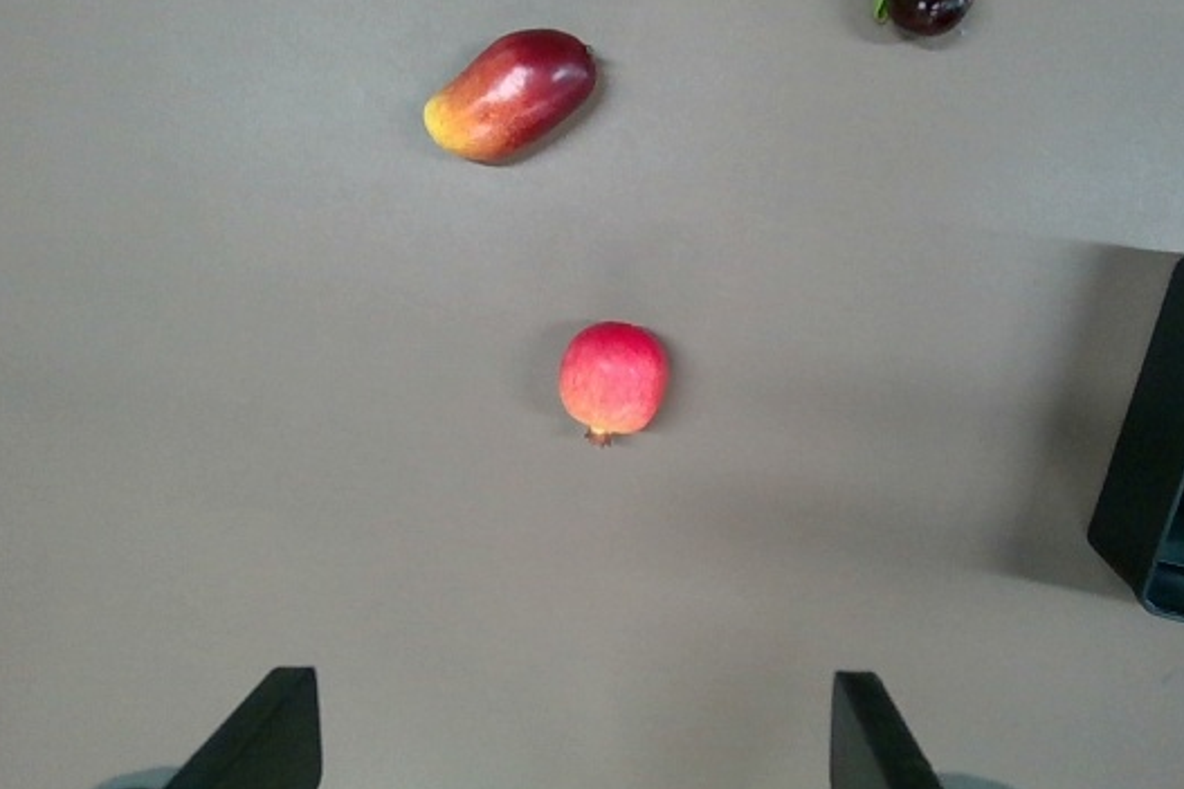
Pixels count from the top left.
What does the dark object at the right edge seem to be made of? Hard black plastic
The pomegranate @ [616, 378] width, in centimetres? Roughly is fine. Approximately 8 centimetres.
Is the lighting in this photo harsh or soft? The lighting is fairly soft, with mostly blurry-edged shadows.
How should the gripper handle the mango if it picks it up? Gently, to avoid bruising it
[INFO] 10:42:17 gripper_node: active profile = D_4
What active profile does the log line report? The log line reports the active profile as D_4.
